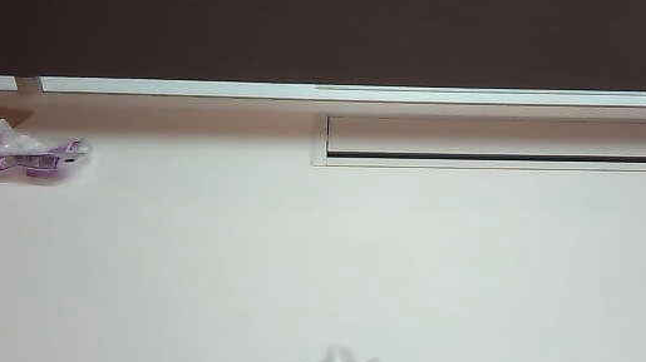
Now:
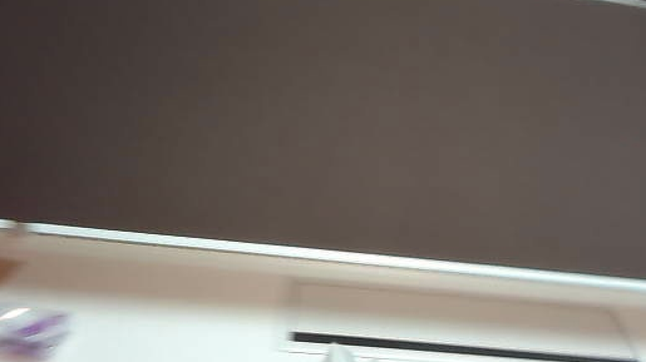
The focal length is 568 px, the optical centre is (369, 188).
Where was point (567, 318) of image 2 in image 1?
[625, 130]
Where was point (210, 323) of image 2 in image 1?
[235, 149]
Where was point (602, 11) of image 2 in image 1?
out of view
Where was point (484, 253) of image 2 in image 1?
[527, 70]
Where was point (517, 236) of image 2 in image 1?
[563, 43]
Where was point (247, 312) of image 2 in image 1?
[275, 139]
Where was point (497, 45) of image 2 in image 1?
out of view
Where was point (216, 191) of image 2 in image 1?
[227, 14]
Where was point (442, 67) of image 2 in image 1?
out of view
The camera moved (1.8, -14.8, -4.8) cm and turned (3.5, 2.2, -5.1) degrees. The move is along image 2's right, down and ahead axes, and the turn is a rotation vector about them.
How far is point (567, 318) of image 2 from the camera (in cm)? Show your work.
Match in image 1: (625, 130)
Lens distortion: small
Corrected for the turn = (625, 130) rotated by (-3.5, -2.2, 5.1) degrees = (601, 187)
Disparity in y = 187 - 318 = -131 px
Pixels from centre = 187 - 188 = -1 px
Depth = (focal length * move down - pixels from centre * move ahead) / disparity = (568 * (-14.8) - (-1) * (-4.8)) / (-131) = (-8406.4 - 4.8) / (-131) = -8411.2 / (-131) = 64.2 cm
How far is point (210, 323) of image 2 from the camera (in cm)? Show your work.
Match in image 1: (235, 149)
Lens distortion: small
Corrected for the turn = (235, 149) rotated by (-3.5, -2.2, 5.1) degrees = (215, 171)
Disparity in y = 171 - 323 = -152 px
Pixels from centre = 171 - 188 = -17 px
Depth = (focal length * move down - pixels from centre * move ahead) / disparity = (568 * (-14.8) - (-17) * (-4.8)) / (-152) = (-8406.4 - 81.6) / (-152) = -8488 / (-152) = 55.8 cm
